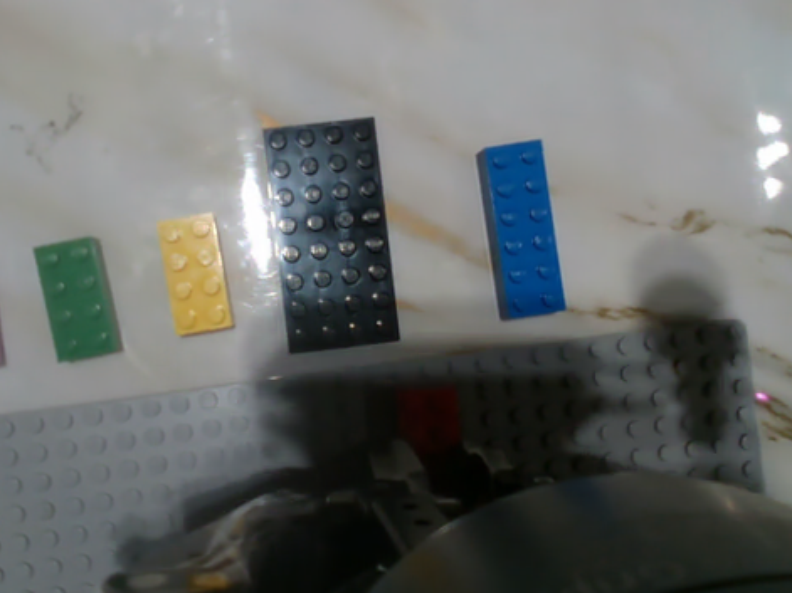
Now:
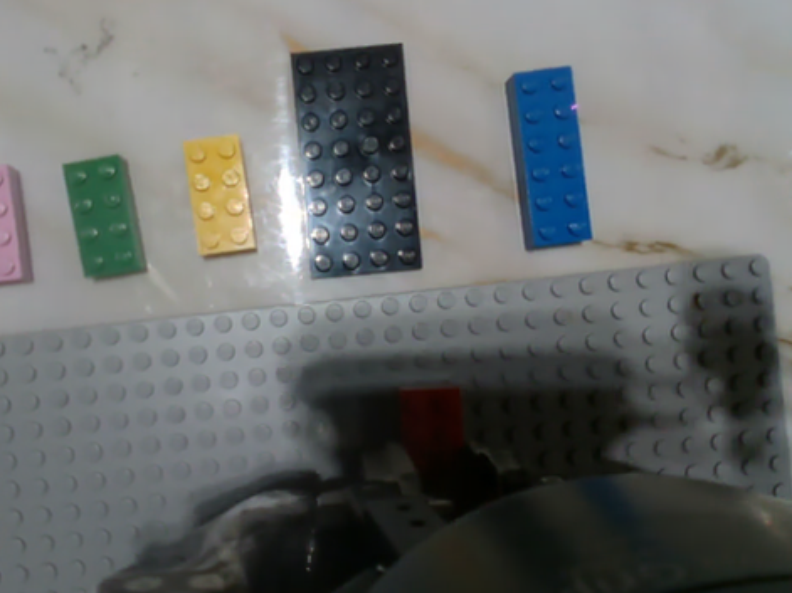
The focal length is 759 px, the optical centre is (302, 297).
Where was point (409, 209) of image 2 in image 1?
[385, 281]
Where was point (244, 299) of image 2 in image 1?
[222, 376]
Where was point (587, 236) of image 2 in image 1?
[561, 307]
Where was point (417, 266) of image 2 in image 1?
[395, 337]
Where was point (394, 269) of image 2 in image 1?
[372, 341]
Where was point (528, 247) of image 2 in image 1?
[503, 318]
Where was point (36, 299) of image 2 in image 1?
[10, 383]
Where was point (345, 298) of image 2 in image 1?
[325, 370]
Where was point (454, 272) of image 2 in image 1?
[432, 343]
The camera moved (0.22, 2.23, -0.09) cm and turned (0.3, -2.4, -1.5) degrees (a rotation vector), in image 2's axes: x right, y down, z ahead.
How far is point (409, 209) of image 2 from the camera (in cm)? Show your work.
In image 1: (385, 281)
Lens distortion: small
Corrected for the turn = (385, 281) rotated by (-0.3, 2.4, 1.5) degrees = (418, 288)
Disparity in y = 288 - 209 = 79 px
Pixels from centre = 288 - 297 = -9 px
Depth = (focal length * move down - pixels from centre * move ahead) / disparity = (759 * 2.23 - (-9) * (-0.09)) / 79 = (1692.57 - 0.81) / 79 = 1691.76 / 79 = 21.4 cm
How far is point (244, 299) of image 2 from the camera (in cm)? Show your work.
In image 1: (222, 376)
Lens distortion: small
Corrected for the turn = (222, 376) rotated by (-0.3, 2.4, 1.5) degrees = (252, 378)
Disparity in y = 378 - 299 = 79 px
Pixels from centre = 378 - 297 = 81 px
Depth = (focal length * move down - pixels from centre * move ahead) / disparity = (759 * 2.23 - 81 * (-0.09)) / 79 = (1692.57 - (-7.29)) / 79 = 1699.86 / 79 = 21.5 cm
